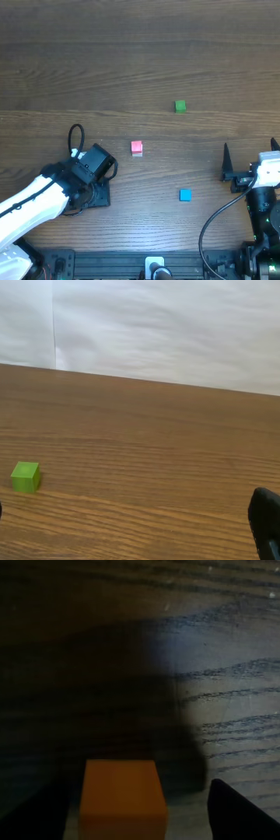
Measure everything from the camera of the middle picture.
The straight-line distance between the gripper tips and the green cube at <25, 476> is 24.1 centimeters.
